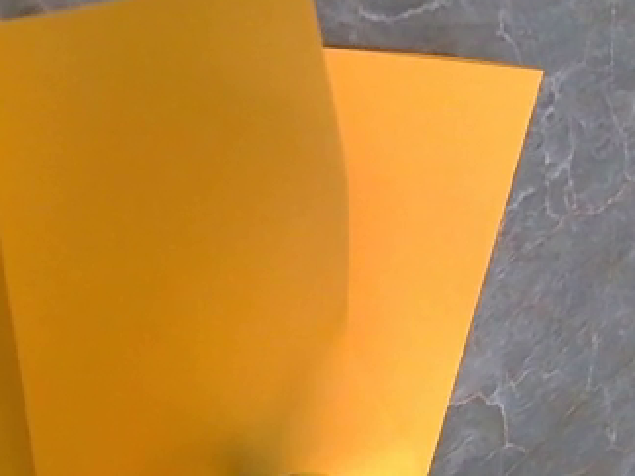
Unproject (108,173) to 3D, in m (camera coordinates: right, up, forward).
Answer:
(-0.019, 0.006, 0.067)

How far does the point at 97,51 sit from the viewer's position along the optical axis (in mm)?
62

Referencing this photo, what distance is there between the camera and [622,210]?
0.131 metres

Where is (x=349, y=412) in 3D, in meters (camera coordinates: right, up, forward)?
(0.004, -0.022, 0.100)

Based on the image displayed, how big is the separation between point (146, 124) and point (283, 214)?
0.064ft

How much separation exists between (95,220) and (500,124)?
2.18 inches

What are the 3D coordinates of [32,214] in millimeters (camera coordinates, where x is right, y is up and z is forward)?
(-24, 2, 64)

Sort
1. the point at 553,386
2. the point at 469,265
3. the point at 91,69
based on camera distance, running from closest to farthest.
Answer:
the point at 91,69 < the point at 469,265 < the point at 553,386

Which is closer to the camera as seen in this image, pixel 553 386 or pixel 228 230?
pixel 228 230

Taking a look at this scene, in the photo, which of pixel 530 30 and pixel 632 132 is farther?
pixel 632 132

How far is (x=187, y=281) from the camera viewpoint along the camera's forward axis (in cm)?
7.6

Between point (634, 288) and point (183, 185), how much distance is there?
0.100 metres

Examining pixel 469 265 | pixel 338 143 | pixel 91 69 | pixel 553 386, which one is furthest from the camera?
pixel 553 386

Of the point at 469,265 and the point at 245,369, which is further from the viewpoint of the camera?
the point at 469,265

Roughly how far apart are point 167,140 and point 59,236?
0.013 metres

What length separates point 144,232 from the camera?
7.1cm

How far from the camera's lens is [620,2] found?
0.110m

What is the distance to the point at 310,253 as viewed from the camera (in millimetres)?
86

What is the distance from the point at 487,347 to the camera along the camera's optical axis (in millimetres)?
118

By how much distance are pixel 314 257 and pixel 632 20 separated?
0.062m

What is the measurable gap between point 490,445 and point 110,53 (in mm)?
93

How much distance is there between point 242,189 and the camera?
7.7 centimetres

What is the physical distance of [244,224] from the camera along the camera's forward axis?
3.09 inches
